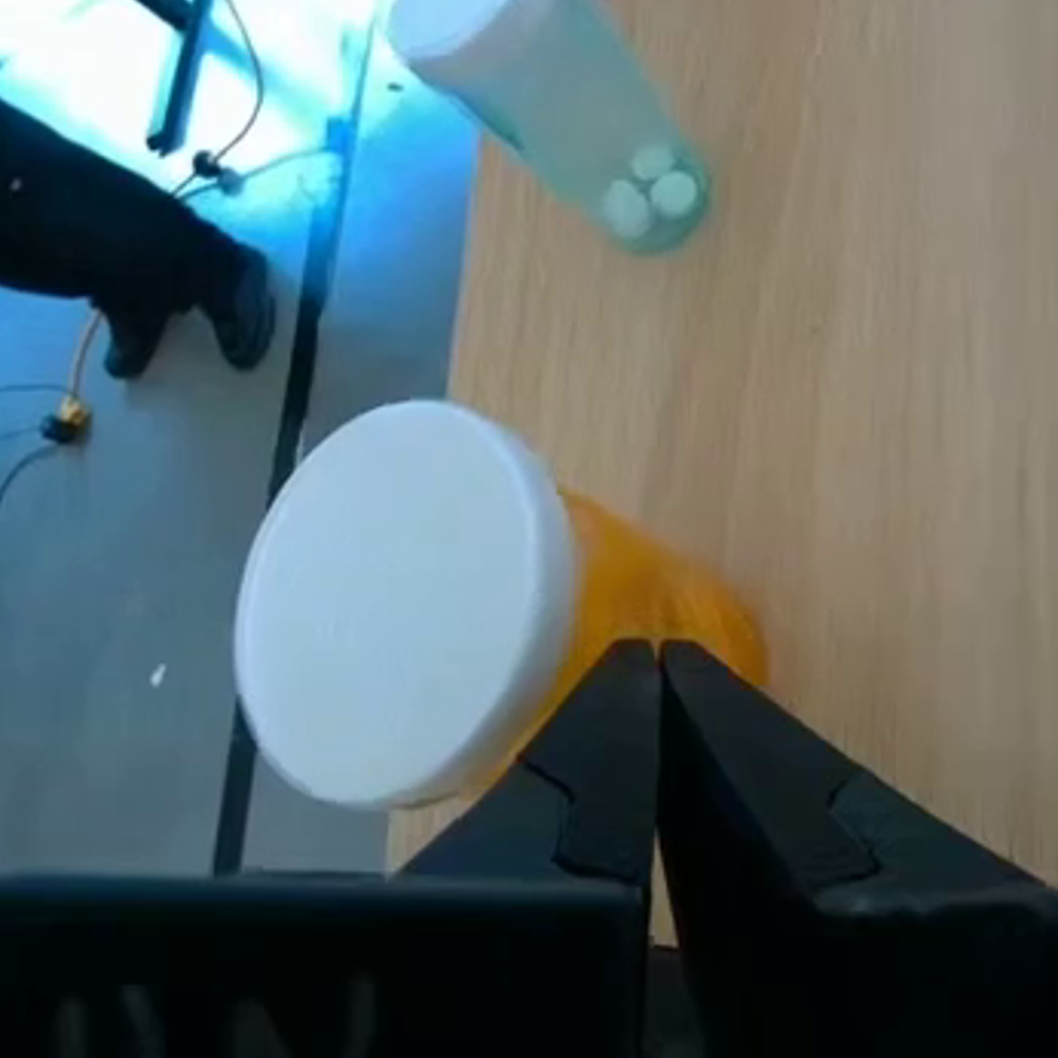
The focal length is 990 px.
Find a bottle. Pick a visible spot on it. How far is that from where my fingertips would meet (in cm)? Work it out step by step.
Where the fingertips would meet: pixel (657, 689), depth ~ 11.0 cm
Bottle: pixel (506, 38), depth ~ 14.8 cm
Forward = object depth - fingertip depth = 14.8 - 11.0 = 3.8 cm
Right of the fingertips ~ -1.9 cm
Down from the fingertips ~ -9.1 cm
Total distance = sqrt(forward**2 + right**2 + down**2) = sqrt(3.8**2 + (-1.9)**2 + (-9.1)**2) = 10.0 cm
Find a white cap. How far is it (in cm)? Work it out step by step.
Pixel: (411, 573)
Edges: (322, 795), (488, 421)
Size in the image = sqrt((488 - 322)**2 + (795 - 421)**2) = 409 px
Real size ~ 4.6 cm
Depth = focal length * real size / size in the image = 990 * 4.6 / 409 = 11.1 cm
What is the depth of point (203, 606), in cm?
186.5
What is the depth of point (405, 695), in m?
0.107
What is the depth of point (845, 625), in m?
0.146
